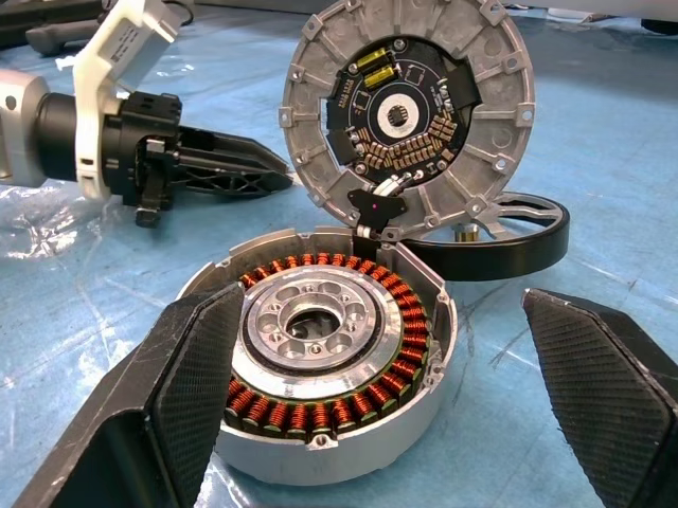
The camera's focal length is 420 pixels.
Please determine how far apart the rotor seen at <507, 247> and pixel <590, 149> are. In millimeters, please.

About 173mm.

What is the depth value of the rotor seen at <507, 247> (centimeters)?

About 15cm.

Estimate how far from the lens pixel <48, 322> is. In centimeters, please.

About 19cm.

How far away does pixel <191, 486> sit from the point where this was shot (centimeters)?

About 7cm.

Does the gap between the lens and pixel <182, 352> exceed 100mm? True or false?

False.

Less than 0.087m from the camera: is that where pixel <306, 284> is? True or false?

False.

